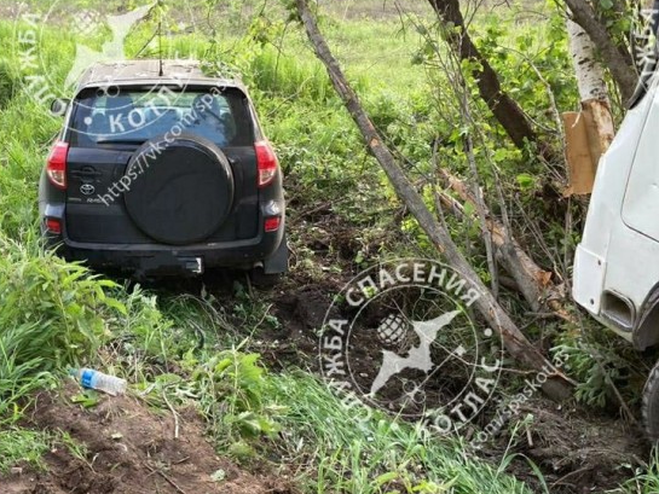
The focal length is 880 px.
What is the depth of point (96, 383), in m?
3.773
